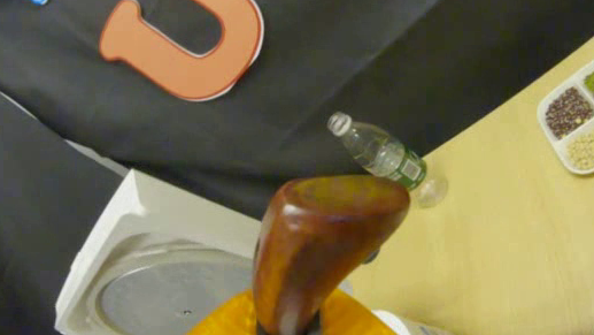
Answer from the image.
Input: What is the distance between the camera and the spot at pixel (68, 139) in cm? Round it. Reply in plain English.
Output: The spot at pixel (68, 139) sits about 77 centimetres away.
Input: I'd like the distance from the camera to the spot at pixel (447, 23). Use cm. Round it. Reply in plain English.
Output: That's 51 centimetres.
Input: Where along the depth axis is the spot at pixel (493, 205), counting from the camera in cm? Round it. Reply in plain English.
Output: Around 46 centimetres.
